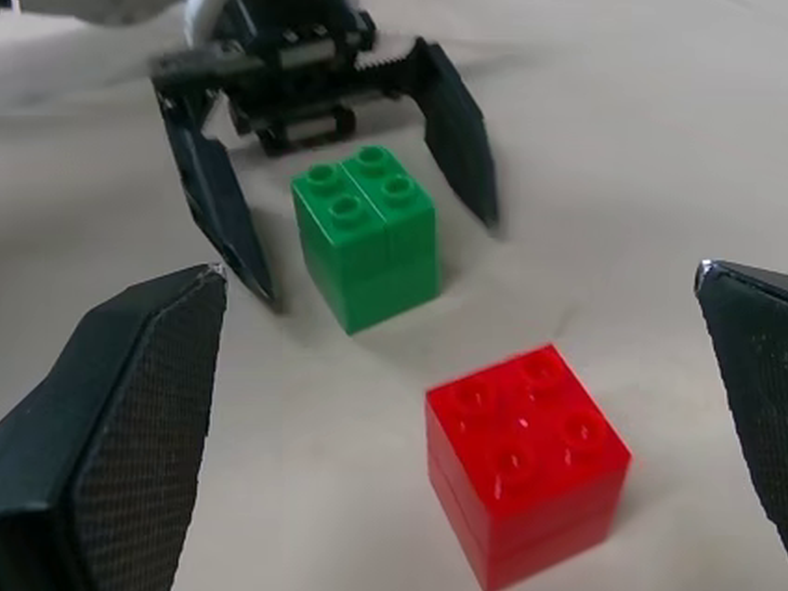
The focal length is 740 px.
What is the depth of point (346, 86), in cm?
27.0
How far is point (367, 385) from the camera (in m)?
0.198
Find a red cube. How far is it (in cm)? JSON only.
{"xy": [528, 458], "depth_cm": 14.3}
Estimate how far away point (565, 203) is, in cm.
24.6
